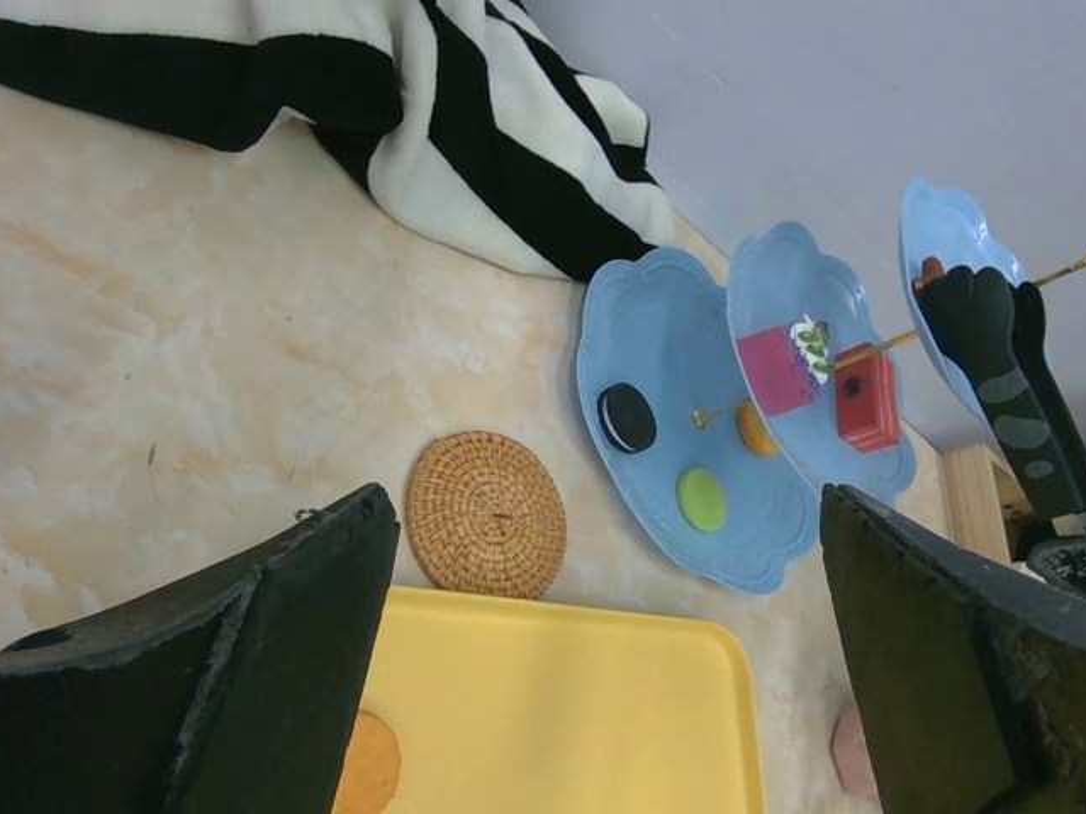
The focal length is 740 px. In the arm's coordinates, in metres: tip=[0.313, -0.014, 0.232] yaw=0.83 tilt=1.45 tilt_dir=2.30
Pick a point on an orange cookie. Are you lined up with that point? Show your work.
Orange cookie: pixel (370, 755)
Spot straight below the gripper: (251, 663)
Error right in the picture ≈ 0.051 m
Error up in the picture ≈ -0.031 m
Picture right, in the arm's axes = (cos(yaw), sin(yaw)) = (cos(0.83), sin(0.83)) = (0.675, 0.738)
Picture up, in the arm's axes = (-sin(yaw), cos(yaw)) = (-0.738, 0.675)
Move = error right × picture right + error up × picture up = 0.051 × (0.675, 0.738) + (-0.031) × (-0.738, 0.675) = (0.057, 0.017) m
New position = tip + move = (0.313, -0.014) + (0.057, 0.017) = (0.370, 0.003) m
Distance to move = √(0.057² + 0.017²) = 0.059 m
Lined up (within 0.02 m)? 0.059 ≥ 0.02, so no
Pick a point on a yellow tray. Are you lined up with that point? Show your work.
Yellow tray: pixel (565, 711)
Spot straight below the gripper: (251, 663)
Error right in the picture ≈ 0.156 m
Error up in the picture ≈ -0.002 m
Picture right, in the arm's axes = (cos(yaw), sin(yaw)) = (cos(0.83), sin(0.83)) = (0.675, 0.738)
Picture up, in the arm's axes = (-sin(yaw), cos(yaw)) = (-0.738, 0.675)
Move = error right × picture right + error up × picture up = 0.156 × (0.675, 0.738) + (-0.002) × (-0.738, 0.675) = (0.107, 0.114) m
New position = tip + move = (0.313, -0.014) + (0.107, 0.114) = (0.420, 0.100) m
Distance to move = √(0.107² + 0.114²) = 0.156 m
Lined up (within 0.02 m)? 0.156 ≥ 0.02, so no
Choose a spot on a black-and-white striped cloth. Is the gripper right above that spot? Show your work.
Black-and-white striped cloth: pixel (491, 143)
Spot straight below the gripper: (251, 663)
Error right in the picture ≈ 0.045 m
Error up in the picture ≈ 0.286 m
Picture right, in the arm's axes = (cos(yaw), sin(yaw)) = (cos(0.83), sin(0.83)) = (0.675, 0.738)
Picture up, in the arm's axes = (-sin(yaw), cos(yaw)) = (-0.738, 0.675)
Move = error right × picture right + error up × picture up = 0.045 × (0.675, 0.738) + 0.286 × (-0.738, 0.675) = (-0.181, 0.226) m
New position = tip + move = (0.313, -0.014) + (-0.181, 0.226) = (0.132, 0.212) m
Distance to move = √((-0.181)² + 0.226²) = 0.290 m
Lined up (within 0.02 m)? 0.290 ≥ 0.02, so no
